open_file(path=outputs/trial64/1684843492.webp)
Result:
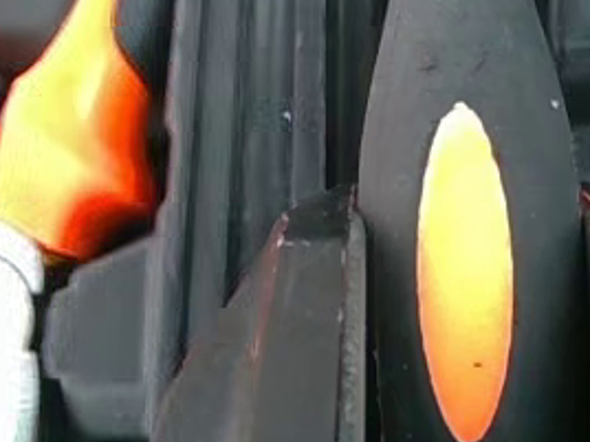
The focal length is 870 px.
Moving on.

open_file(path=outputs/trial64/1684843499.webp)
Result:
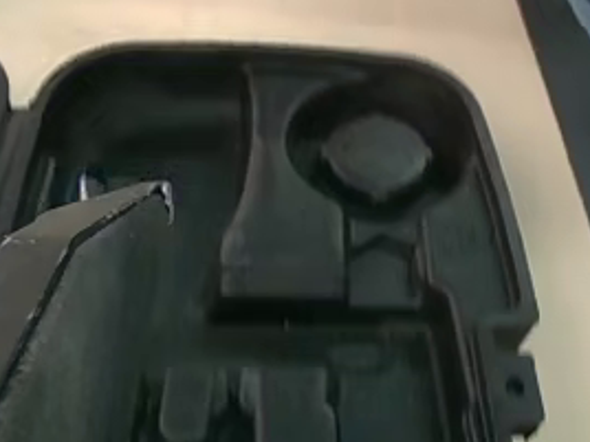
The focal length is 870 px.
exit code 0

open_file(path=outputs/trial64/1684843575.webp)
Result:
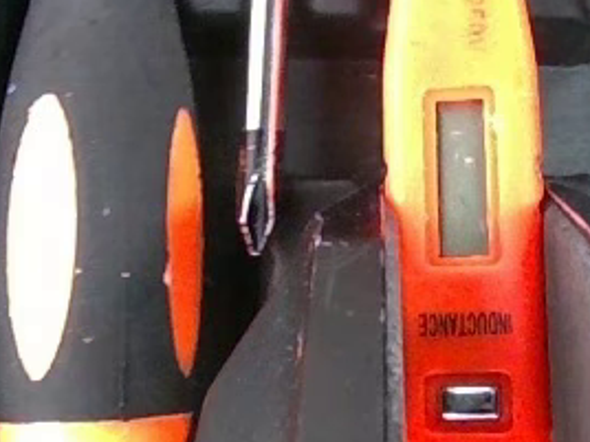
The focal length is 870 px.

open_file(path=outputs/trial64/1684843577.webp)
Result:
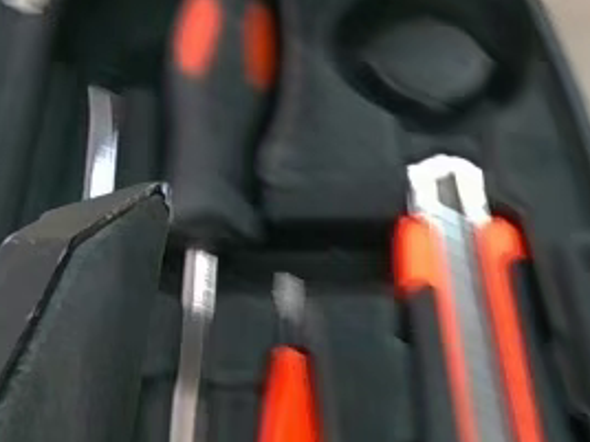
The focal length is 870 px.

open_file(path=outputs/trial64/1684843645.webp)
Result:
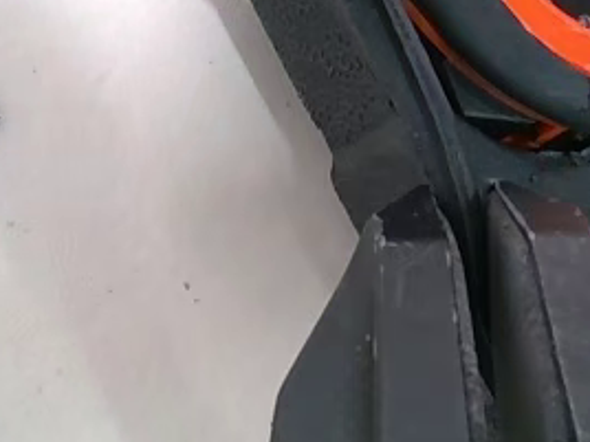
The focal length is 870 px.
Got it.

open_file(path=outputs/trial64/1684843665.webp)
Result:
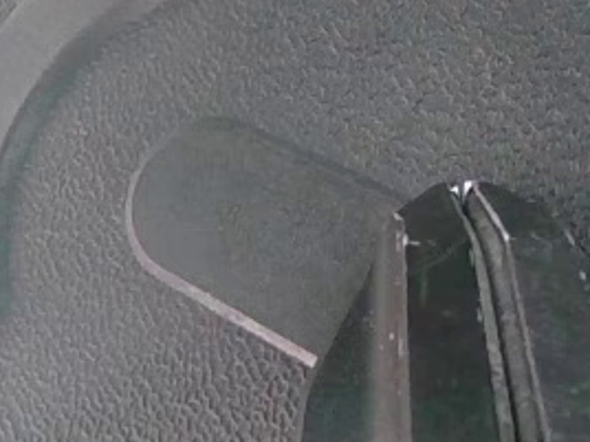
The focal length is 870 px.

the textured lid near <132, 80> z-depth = 0.138 m
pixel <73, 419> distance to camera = 0.127 m
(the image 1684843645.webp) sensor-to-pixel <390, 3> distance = 0.095 m
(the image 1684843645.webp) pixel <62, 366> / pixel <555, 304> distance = 0.063 m
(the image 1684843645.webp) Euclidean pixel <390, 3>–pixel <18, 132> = 0.051 m
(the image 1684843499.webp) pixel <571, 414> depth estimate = 0.240 m
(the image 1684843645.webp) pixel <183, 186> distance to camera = 0.121 m
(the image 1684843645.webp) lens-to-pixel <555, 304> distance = 0.071 m
